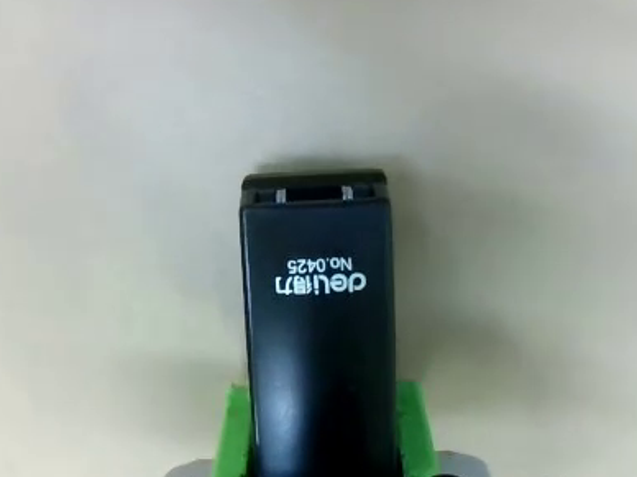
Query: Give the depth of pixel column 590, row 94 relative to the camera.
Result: 13.8 cm
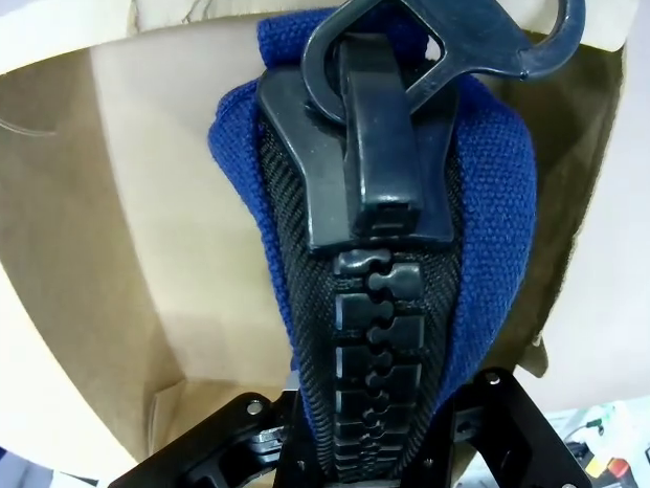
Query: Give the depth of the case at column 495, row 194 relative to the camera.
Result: 5.9 cm
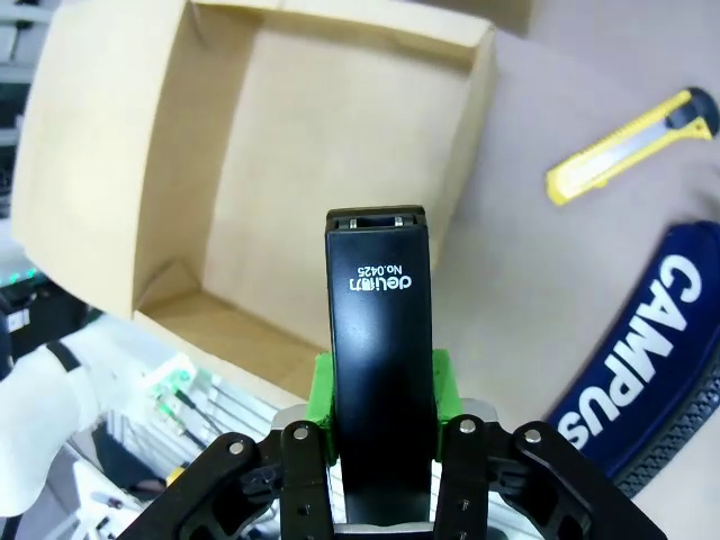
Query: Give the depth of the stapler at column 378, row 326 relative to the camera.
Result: 10.7 cm
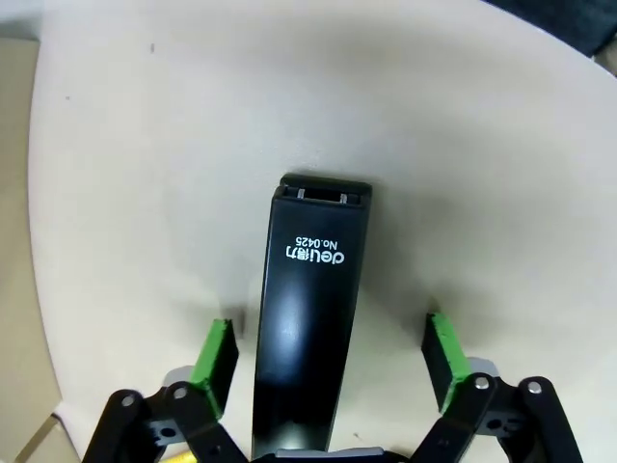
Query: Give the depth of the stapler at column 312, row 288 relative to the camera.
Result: 10.7 cm
